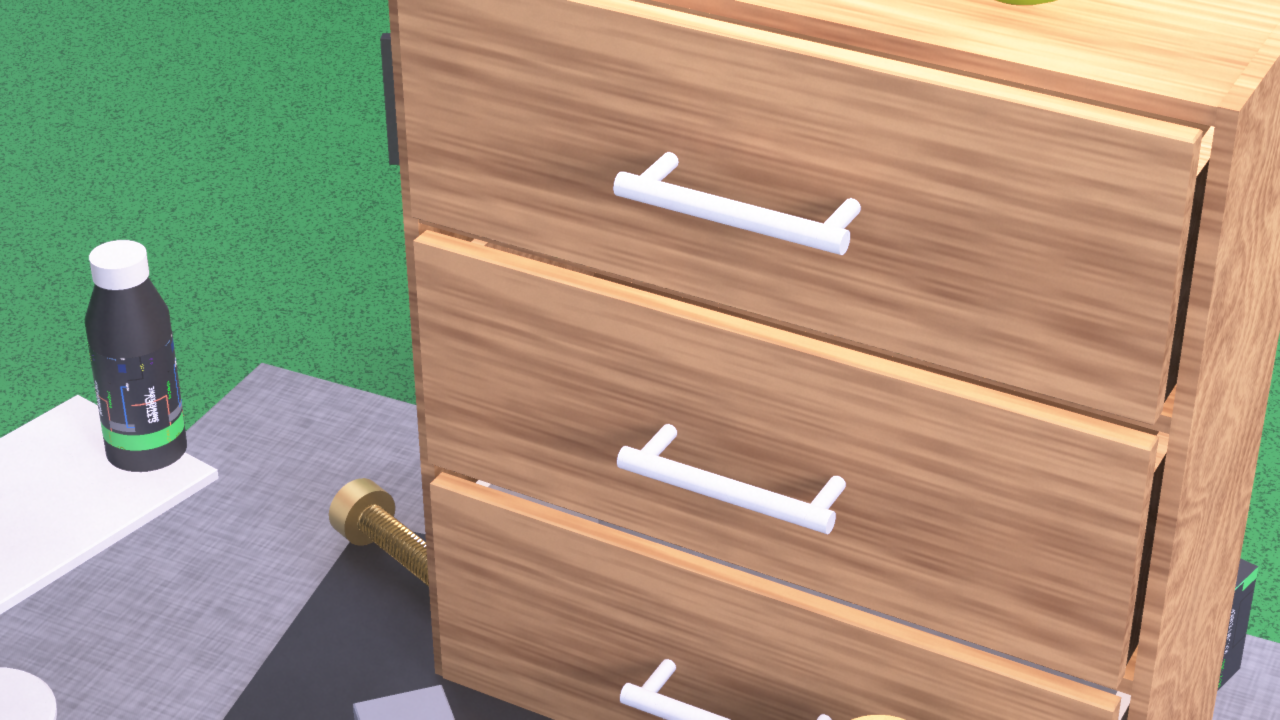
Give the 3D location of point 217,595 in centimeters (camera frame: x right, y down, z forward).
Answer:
(-25.5, 14.2, 140.8)

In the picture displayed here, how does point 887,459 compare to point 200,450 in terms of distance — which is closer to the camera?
point 887,459

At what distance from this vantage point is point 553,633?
126.0cm

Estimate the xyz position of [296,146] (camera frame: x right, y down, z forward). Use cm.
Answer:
(-48.5, -30.1, 329.0)

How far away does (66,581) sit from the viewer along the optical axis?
1.420 m

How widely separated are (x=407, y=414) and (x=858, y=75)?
2.125ft

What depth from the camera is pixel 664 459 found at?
3.661 ft

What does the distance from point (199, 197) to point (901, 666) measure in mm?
2181

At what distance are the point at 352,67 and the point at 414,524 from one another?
2124mm

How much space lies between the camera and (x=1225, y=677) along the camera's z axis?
133.2 cm

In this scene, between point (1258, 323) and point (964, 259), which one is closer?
point (964, 259)

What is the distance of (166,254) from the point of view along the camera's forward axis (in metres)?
3.043

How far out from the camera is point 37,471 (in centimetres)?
130.2

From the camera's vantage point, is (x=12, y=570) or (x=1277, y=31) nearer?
(x=1277, y=31)

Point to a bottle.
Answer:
(133, 361)

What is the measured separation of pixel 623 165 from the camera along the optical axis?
1.077 meters

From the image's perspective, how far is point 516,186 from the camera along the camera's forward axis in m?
1.115
